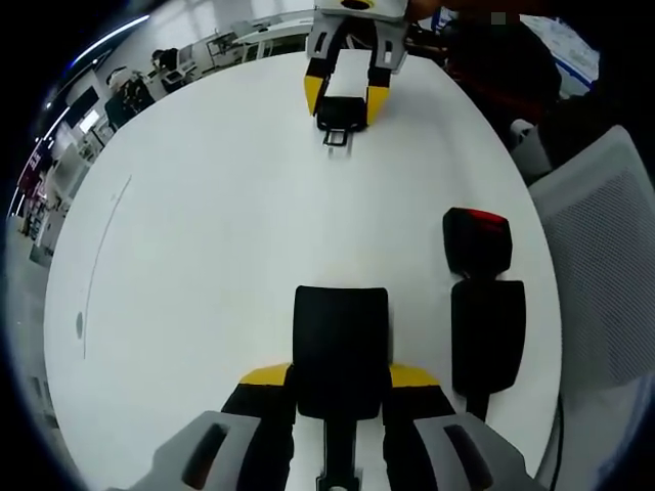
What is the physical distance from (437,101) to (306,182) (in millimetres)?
251

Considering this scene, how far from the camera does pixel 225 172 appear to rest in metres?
0.19

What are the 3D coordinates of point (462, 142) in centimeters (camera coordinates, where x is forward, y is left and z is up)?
(20.0, -14.9, 13.9)

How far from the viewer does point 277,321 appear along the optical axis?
139mm

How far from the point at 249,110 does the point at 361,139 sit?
17.1 cm

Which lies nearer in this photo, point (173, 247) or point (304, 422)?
point (304, 422)

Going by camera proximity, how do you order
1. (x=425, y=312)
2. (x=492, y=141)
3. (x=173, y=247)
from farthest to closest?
(x=492, y=141) > (x=173, y=247) > (x=425, y=312)

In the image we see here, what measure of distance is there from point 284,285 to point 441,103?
0.33m

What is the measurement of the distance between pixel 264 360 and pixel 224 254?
88 millimetres

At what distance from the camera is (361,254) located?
154 millimetres

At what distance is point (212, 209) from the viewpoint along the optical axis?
0.17 metres

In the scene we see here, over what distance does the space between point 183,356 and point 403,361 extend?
167 mm

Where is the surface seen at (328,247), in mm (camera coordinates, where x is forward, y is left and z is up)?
(157, 7, 8)

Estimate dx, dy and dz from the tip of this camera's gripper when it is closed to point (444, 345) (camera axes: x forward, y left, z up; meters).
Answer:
(0.015, -0.072, -0.002)

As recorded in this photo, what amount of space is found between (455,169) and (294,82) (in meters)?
0.28

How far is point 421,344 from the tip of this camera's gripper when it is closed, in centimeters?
5.6

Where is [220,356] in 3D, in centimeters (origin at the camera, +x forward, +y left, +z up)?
(13.0, 8.5, -7.1)

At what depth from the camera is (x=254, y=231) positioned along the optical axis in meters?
0.16

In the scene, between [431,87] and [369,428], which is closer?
[369,428]

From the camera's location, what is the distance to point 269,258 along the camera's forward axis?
15.5 centimetres

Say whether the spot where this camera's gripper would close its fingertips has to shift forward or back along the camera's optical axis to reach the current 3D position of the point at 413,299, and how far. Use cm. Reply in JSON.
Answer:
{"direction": "forward", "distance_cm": 2.7}

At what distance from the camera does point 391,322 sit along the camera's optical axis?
0.451 feet

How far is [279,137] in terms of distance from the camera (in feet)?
0.66

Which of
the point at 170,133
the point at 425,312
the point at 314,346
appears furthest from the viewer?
the point at 170,133

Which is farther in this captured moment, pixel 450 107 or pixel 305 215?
pixel 450 107

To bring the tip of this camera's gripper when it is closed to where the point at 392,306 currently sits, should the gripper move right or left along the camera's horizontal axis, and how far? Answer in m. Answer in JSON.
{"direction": "right", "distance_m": 0.034}

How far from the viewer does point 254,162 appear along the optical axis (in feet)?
0.62
